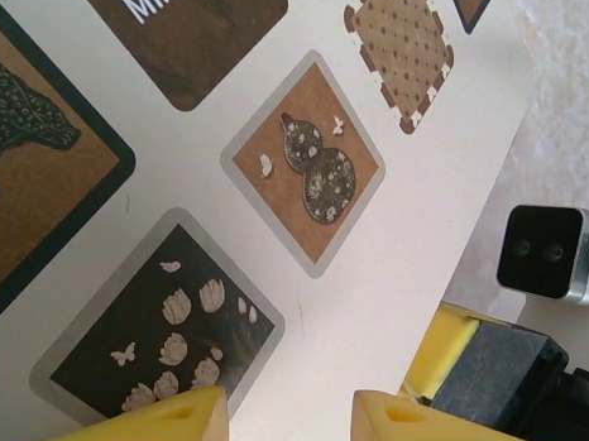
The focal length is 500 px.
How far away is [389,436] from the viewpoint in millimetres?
72

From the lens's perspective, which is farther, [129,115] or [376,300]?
[376,300]

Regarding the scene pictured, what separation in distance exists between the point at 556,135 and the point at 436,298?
36.7 cm

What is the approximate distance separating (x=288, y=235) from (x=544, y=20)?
1.385 feet

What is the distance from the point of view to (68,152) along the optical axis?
3.04 inches

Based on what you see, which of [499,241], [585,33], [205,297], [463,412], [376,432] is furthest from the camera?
[585,33]

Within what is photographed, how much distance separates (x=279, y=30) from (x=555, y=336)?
0.186m

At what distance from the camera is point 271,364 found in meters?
0.106

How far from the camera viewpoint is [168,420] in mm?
76

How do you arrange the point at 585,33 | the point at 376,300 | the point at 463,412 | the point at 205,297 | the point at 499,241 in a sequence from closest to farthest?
the point at 205,297 → the point at 376,300 → the point at 463,412 → the point at 499,241 → the point at 585,33

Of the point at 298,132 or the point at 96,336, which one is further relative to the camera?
the point at 298,132

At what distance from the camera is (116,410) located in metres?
0.082

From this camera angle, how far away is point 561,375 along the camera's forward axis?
0.656 feet

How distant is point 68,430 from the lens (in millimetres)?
77

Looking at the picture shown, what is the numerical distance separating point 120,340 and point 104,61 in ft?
0.152

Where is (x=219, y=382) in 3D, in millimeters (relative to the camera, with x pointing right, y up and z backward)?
(-15, -32, -96)

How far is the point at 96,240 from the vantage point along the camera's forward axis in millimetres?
80

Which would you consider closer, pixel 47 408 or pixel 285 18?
pixel 47 408

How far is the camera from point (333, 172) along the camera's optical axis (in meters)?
0.119

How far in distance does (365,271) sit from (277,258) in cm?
3.1

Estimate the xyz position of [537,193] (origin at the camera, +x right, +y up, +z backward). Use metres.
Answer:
(0.203, 0.022, -0.418)

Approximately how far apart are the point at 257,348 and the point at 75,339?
3.8 centimetres

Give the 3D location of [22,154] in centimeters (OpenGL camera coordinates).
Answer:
(-4.0, 1.0, -7.3)
